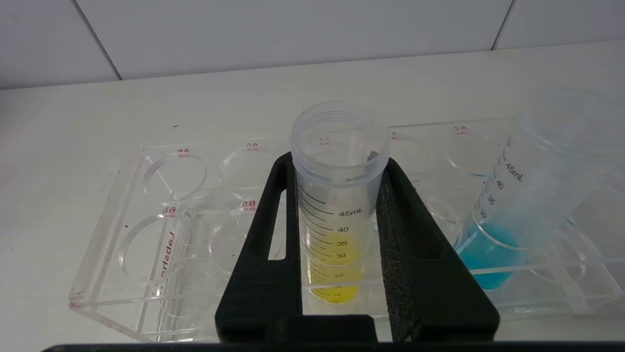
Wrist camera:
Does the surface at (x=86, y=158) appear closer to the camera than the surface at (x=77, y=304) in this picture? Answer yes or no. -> no
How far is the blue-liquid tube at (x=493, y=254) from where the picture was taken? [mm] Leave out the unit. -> 140
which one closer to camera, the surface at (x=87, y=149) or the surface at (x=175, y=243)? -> surface at (x=175, y=243)
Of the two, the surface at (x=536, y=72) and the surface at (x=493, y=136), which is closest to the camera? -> surface at (x=493, y=136)
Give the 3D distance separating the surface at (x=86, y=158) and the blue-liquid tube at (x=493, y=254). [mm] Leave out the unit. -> 303
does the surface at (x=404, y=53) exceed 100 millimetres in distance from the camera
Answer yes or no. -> yes
